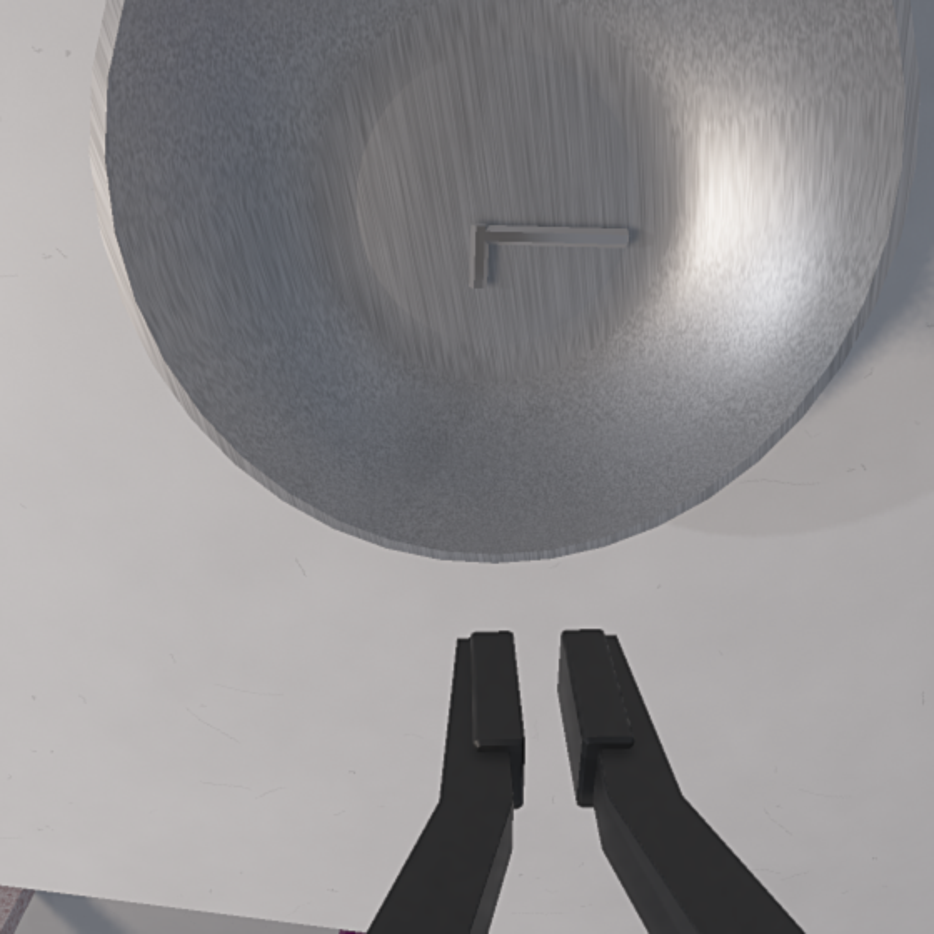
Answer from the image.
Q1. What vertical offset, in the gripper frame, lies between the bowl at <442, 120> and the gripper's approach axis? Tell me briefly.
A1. Offset is 6.5 cm up.

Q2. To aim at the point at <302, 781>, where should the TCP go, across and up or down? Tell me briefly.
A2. Correction is 7.7 cm left and 18.5 cm down.

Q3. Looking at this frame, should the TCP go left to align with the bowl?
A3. Yes.

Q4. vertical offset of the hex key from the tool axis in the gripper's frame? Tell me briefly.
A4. Offset is 3.7 cm up.

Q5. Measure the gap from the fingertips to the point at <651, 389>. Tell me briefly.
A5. 11.8 cm in a straight line.

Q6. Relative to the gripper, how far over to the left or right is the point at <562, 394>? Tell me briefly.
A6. Close to 2.0 cm right.

